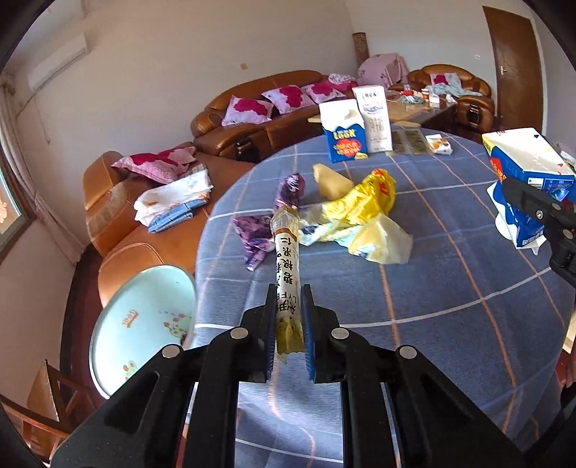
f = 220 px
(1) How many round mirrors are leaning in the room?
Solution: One
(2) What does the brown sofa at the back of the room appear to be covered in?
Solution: Leather or something like it
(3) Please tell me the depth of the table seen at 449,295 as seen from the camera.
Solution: 0.15 m
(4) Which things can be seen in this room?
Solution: There are brown sofas with pink cushions, a cloth-covered table with wrappers and boxes on it, a round mirror, a window, a door and black gripper parts.
